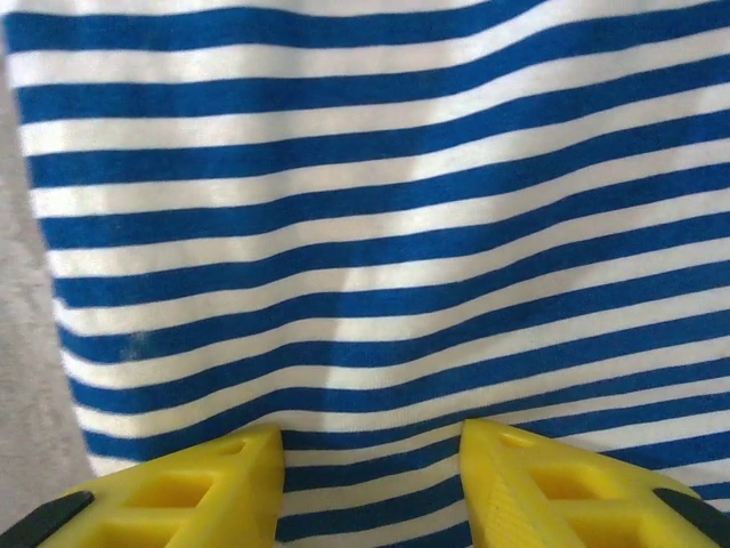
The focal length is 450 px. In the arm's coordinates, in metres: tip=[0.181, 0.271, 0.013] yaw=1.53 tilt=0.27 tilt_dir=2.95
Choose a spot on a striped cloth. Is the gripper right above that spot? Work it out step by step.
Striped cloth: at (363, 225)
Going straight down, the gripper lands at: (371, 443)
Gap right in the image ≈ -0.001 m
Gap up in the image ≈ 0.046 m
Image right, in the arm's axes = (cos(yaw), sin(yaw)) = (cos(1.53), sin(1.53)) = (0.041, 0.999)
Image up, in the arm's axes = (-sin(yaw), cos(yaw)) = (-0.999, 0.041)
Move = gap right · image right + gap up · image up = -0.001 · (0.041, 0.999) + 0.046 · (-0.999, 0.041) = (-0.046, 0.001) m
New position = tip + move = (0.181, 0.271) + (-0.046, 0.001) = (0.135, 0.272) m
Length of the move = √((-0.046)² + 0.001²) = 0.046 m
Lined up (within 0.02 m)? 0.046 ≥ 0.02, so no
